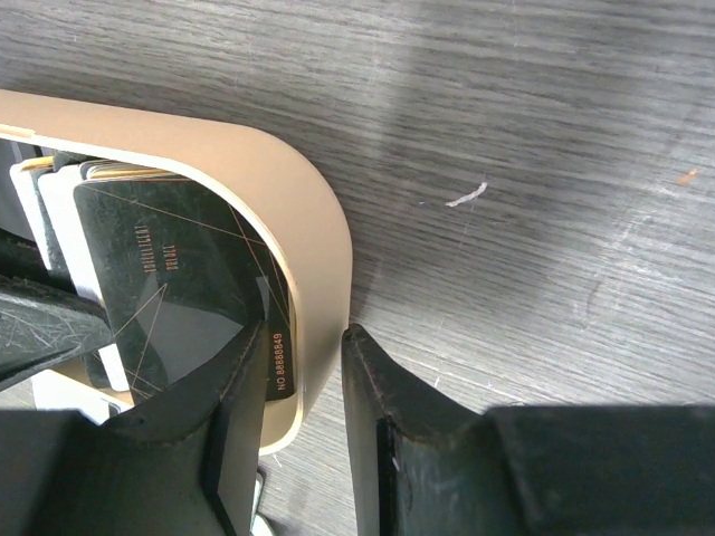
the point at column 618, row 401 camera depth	0.15 m
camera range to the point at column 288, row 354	0.15 m
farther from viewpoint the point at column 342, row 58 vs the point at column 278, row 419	the point at column 278, row 419
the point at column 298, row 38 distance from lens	0.13 m
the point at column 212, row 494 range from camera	0.06 m
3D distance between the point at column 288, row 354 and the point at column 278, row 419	0.02 m
